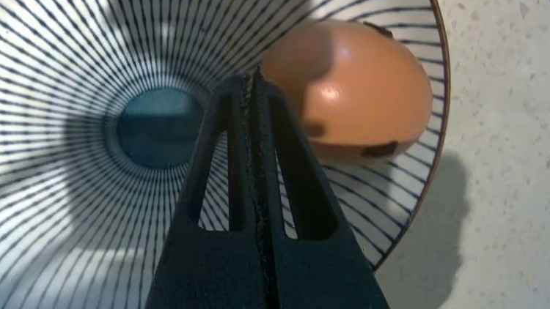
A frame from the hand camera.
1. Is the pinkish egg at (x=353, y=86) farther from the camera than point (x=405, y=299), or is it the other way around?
Point (x=405, y=299) is more distant.
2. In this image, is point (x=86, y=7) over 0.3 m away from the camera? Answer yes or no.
no
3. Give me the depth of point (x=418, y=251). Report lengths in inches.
Estimated at 9.4 in.
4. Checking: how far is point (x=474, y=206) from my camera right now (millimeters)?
It's about 239 mm away.
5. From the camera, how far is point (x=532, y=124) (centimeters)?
It's about 23.0 cm away.
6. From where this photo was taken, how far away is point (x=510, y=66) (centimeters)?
21.1 cm.
